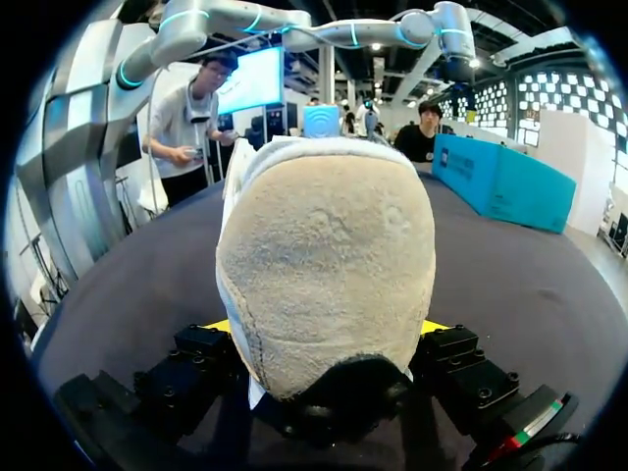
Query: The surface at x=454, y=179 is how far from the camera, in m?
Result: Around 0.42 m.
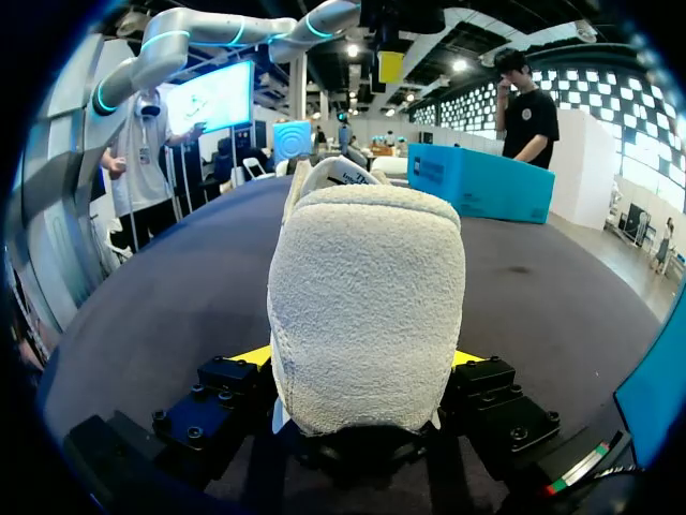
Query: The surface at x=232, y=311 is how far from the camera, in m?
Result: Around 0.18 m.
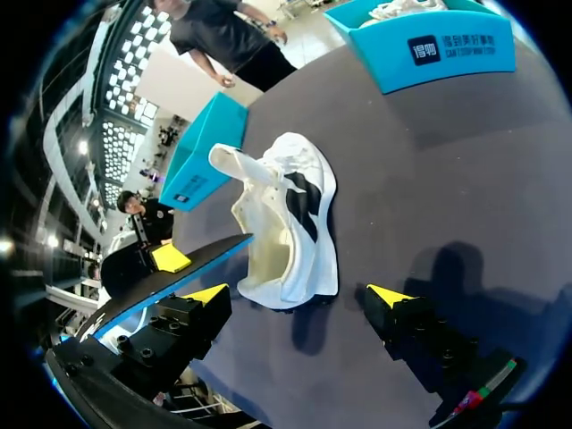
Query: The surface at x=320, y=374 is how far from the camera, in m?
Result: Around 0.21 m.
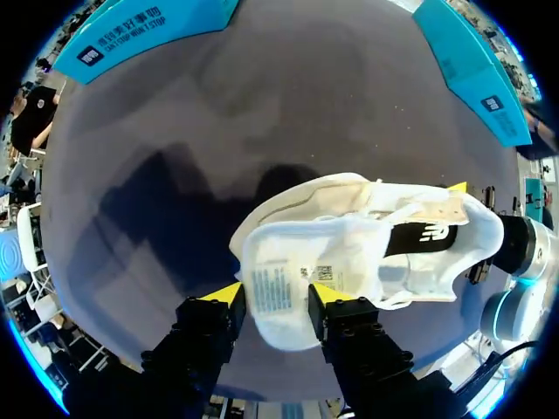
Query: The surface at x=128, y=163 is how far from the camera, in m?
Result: Around 0.18 m.
